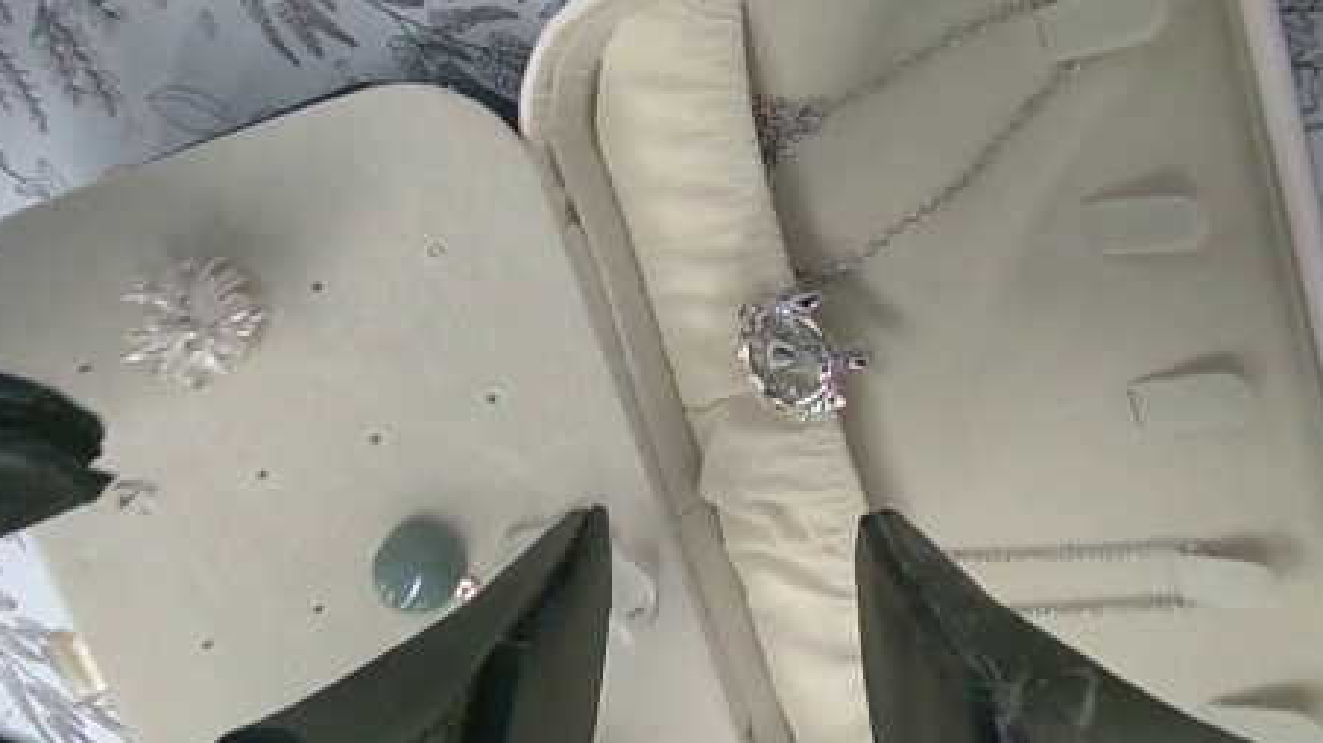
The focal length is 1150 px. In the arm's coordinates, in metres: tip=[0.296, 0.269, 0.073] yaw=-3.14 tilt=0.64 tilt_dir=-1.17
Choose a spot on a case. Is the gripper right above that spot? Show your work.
Case: pixel (1110, 343)
Going straight down, the gripper lands at: (803, 437)
Offset right in the image ~ 0.045 m
Offset up in the image ~ 0.021 m
Image right, in the arm's axes = (cos(yaw), sin(yaw)) = (cos(-3.14), sin(-3.14)) = (-1.000, -0.002)
Image up, in the arm's axes = (-sin(yaw), cos(yaw)) = (0.002, -1.000)
Move = offset right * image right + offset up * image up = 0.045 * (-1.000, -0.002) + 0.021 * (0.002, -1.000) = (-0.045, -0.021) m
Goal = tip + move = (0.296, 0.269) + (-0.045, -0.021) = (0.251, 0.248) m
Distance to move = sqrt((-0.045)**2 + (-0.021)**2) = 0.050 m
Lined up (within 0.02 m)? 0.050 >= 0.02, so no
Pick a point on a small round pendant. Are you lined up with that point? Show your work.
Small round pendant: pixel (791, 352)
Going straight down, the gripper lands at: (803, 437)
Offset right in the image ~ -0.002 m
Offset up in the image ~ 0.014 m
Image right, in the arm's axes = (cos(yaw), sin(yaw)) = (cos(-3.14), sin(-3.14)) = (-1.000, -0.002)
Image up, in the arm's axes = (-sin(yaw), cos(yaw)) = (0.002, -1.000)
Move = offset right * image right + offset up * image up = -0.002 * (-1.000, -0.002) + 0.014 * (0.002, -1.000) = (0.002, -0.014) m
Goal = tip + move = (0.296, 0.269) + (0.002, -0.014) = (0.298, 0.255) m
Distance to move = sqrt(0.002**2 + (-0.014)**2) = 0.014 m
Lined up (within 0.02 m)? 0.014 < 0.02, so yes
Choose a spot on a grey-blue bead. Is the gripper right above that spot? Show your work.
Grey-blue bead: pixel (420, 566)
Going straight down, the gripper lands at: (803, 437)
Offset right in the image ~ -0.060 m
Offset up in the image ~ -0.022 m
Image right, in the arm's axes = (cos(yaw), sin(yaw)) = (cos(-3.14), sin(-3.14)) = (-1.000, -0.002)
Image up, in the arm's axes = (-sin(yaw), cos(yaw)) = (0.002, -1.000)
Move = offset right * image right + offset up * image up = -0.060 * (-1.000, -0.002) + (-0.022) * (0.002, -1.000) = (0.060, 0.022) m
Goal = tip + move = (0.296, 0.269) + (0.060, 0.022) = (0.356, 0.291) m
Distance to move = sqrt(0.060**2 + 0.022**2) = 0.064 m
Lined up (within 0.02 m)? 0.064 >= 0.02, so no
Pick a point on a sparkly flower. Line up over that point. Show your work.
Sparkly flower: pixel (197, 323)
Going straight down, the gripper lands at: (803, 437)
Offset right in the image ~ -0.093 m
Offset up in the image ~ 0.019 m
Image right, in the arm's axes = (cos(yaw), sin(yaw)) = (cos(-3.14), sin(-3.14)) = (-1.000, -0.002)
Image up, in the arm's axes = (-sin(yaw), cos(yaw)) = (0.002, -1.000)
Move = offset right * image right + offset up * image up = -0.093 * (-1.000, -0.002) + 0.019 * (0.002, -1.000) = (0.093, -0.019) m
Goal = tip + move = (0.296, 0.269) + (0.093, -0.019) = (0.389, 0.250) m
Distance to move = sqrt(0.093**2 + (-0.019)**2) = 0.095 m
Lined up to begin with (within 0.02 m)? 0.095 >= 0.02, so no
